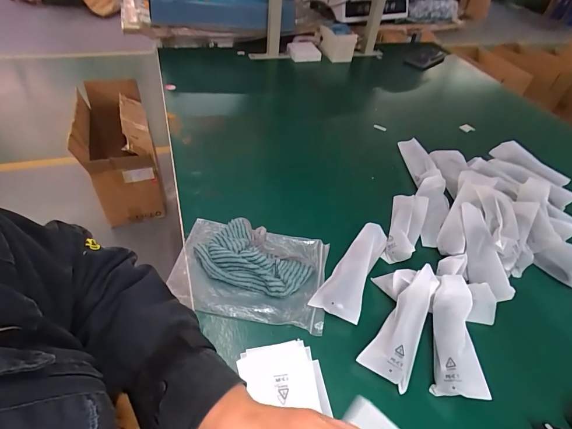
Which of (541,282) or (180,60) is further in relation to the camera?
(180,60)

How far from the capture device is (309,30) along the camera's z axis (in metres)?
1.023

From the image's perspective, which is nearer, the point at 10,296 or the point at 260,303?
the point at 10,296

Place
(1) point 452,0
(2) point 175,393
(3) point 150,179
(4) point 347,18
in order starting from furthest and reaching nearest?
(3) point 150,179 → (1) point 452,0 → (4) point 347,18 → (2) point 175,393

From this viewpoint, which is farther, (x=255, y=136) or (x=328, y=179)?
(x=328, y=179)

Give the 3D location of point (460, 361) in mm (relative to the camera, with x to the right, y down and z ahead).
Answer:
(192, 162, 364)

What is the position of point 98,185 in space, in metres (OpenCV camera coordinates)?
(-0.761, -0.117, 1.340)

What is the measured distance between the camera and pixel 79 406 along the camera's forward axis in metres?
0.193

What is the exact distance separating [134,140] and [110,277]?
120.3 centimetres

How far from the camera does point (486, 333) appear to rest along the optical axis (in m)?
0.427

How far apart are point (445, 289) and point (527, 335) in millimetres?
125

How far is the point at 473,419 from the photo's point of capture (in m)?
0.363

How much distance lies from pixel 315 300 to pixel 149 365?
21.3cm

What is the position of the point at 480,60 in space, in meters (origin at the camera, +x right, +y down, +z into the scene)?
(1.393, -1.103, 2.364)

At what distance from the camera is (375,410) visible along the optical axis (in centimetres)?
34.7

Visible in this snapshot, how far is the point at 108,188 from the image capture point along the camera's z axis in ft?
4.420

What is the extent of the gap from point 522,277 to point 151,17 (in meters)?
1.145

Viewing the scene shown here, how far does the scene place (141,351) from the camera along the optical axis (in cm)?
27.7

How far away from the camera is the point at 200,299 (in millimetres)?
419

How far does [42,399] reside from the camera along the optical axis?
0.176 m

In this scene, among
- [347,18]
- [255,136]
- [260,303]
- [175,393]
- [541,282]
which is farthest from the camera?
[347,18]

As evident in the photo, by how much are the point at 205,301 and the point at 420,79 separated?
3.504 feet

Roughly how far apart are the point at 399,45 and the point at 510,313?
102.5 cm
